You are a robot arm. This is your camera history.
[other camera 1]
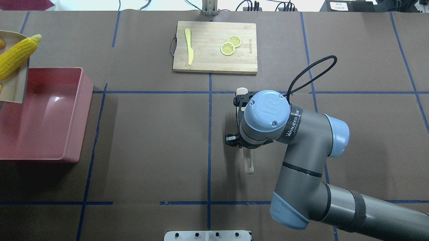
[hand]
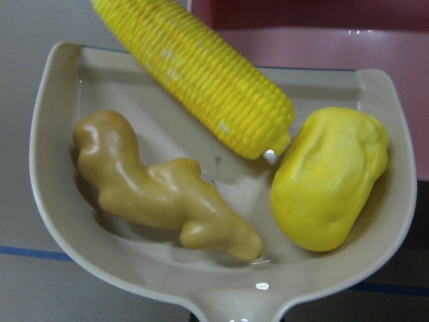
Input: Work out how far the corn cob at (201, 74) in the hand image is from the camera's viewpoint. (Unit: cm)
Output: 20.4 cm
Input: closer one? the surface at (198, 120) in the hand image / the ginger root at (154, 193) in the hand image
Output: the ginger root at (154, 193) in the hand image
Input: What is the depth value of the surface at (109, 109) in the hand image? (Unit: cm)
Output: 23.1 cm
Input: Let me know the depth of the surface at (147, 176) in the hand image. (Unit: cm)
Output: 19.0 cm
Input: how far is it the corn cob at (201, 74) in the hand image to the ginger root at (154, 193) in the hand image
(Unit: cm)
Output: 8.3 cm
